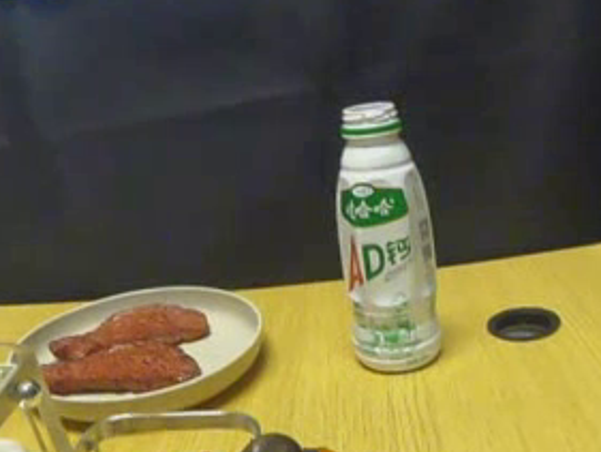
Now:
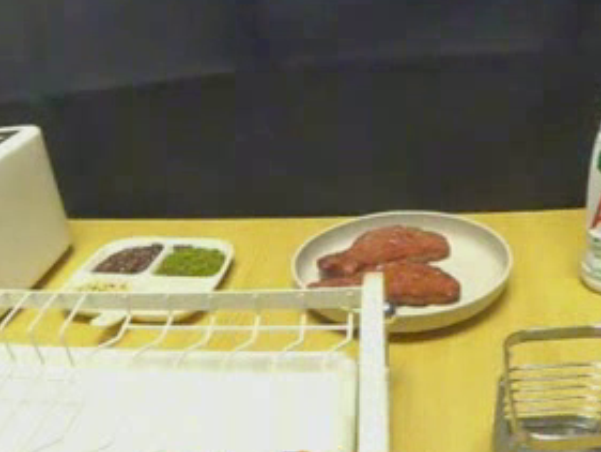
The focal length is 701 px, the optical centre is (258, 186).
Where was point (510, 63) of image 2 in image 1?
[282, 108]
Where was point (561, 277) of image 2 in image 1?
[332, 355]
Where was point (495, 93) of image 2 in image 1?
[269, 145]
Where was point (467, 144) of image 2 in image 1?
[245, 207]
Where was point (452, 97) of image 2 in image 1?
[221, 154]
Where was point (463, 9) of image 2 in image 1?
[223, 53]
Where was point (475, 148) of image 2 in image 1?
[256, 211]
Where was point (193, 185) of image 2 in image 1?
out of view
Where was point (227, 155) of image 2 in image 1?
out of view
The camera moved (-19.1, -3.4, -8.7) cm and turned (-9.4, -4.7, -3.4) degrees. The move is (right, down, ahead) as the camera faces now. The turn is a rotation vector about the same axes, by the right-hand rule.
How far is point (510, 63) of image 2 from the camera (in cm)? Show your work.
Same point in image 1: (282, 108)
Lens distortion: too large to triangulate
Depth ≈ 72.7 cm
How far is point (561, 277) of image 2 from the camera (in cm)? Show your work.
Same point in image 1: (332, 355)
Lens distortion: too large to triangulate
Depth ≈ 61.5 cm
